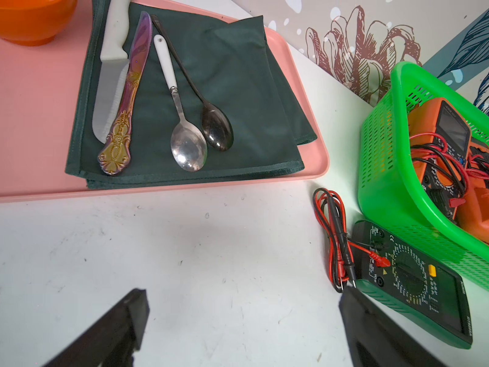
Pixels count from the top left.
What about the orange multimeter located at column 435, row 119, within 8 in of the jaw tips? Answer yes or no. No
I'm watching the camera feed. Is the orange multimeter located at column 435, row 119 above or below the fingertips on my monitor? Above
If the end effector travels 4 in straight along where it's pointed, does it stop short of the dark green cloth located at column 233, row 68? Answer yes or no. Yes
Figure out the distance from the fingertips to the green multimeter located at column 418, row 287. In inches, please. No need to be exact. 10 in
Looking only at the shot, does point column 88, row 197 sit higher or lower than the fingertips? Higher
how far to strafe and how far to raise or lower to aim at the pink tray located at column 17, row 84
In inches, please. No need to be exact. Left by 8 in and up by 3 in
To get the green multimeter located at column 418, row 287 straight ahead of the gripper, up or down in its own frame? Down
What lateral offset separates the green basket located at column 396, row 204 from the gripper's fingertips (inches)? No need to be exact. Right by 7 in
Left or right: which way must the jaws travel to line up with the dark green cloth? Left
